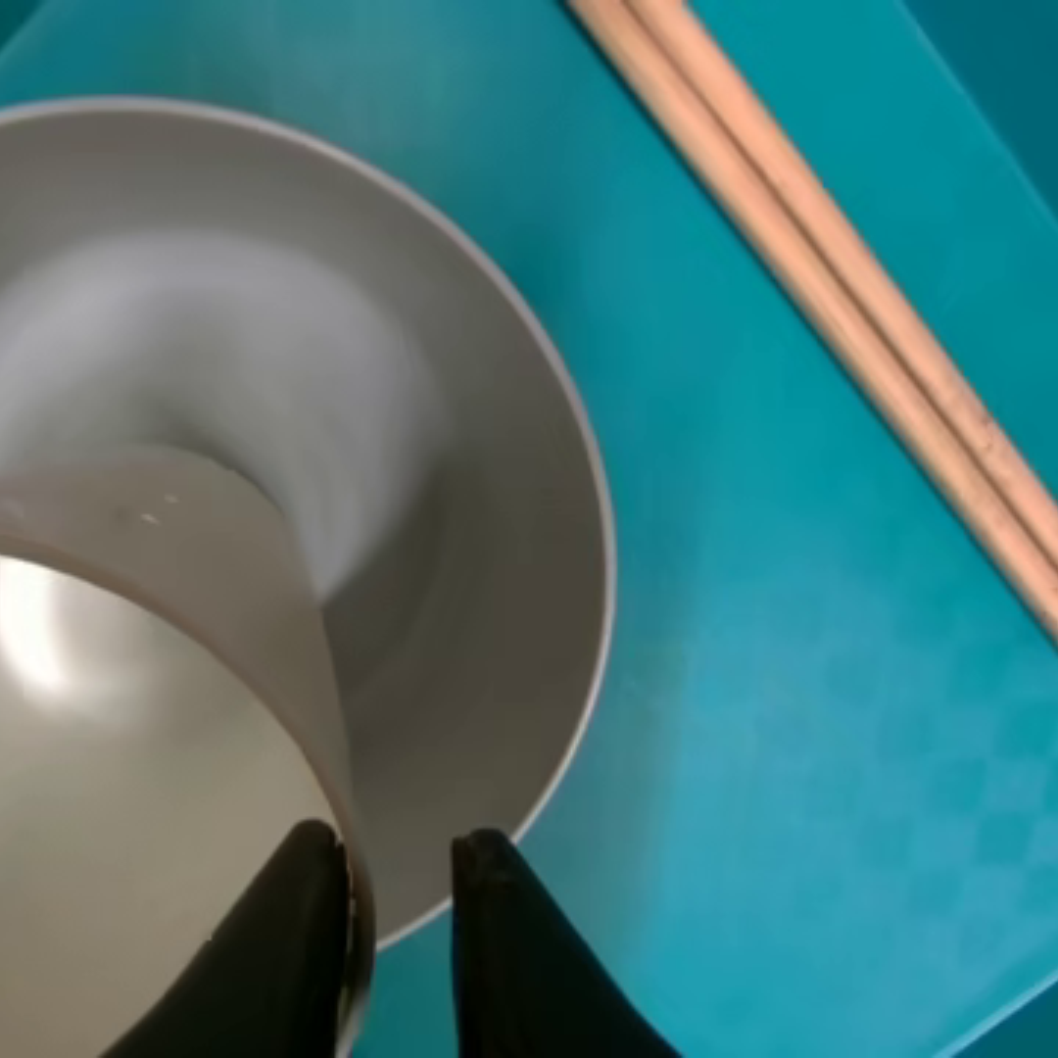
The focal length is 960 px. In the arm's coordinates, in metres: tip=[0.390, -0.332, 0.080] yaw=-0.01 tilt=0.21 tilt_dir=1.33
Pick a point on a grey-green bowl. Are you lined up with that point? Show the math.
Grey-green bowl: at (221, 324)
Going straight down, the gripper lands at: (376, 621)
Offset right in the image ≈ -0.025 m
Offset up in the image ≈ 0.051 m
Image right, in the arm's axes = (cos(yaw), sin(yaw)) = (cos(-0.01), sin(-0.01)) = (1.000, -0.010)
Image up, in the arm's axes = (-sin(yaw), cos(yaw)) = (0.010, 1.000)
Move = offset right × image right + offset up × image up = -0.025 × (1.000, -0.010) + 0.051 × (0.010, 1.000) = (-0.024, 0.051) m
New position = tip + move = (0.390, -0.332) + (-0.024, 0.051) = (0.366, -0.281) m
Length of the move = √((-0.024)² + 0.051²) = 0.056 m
Lined up (within 0.02 m)? 0.056 ≥ 0.02, so no
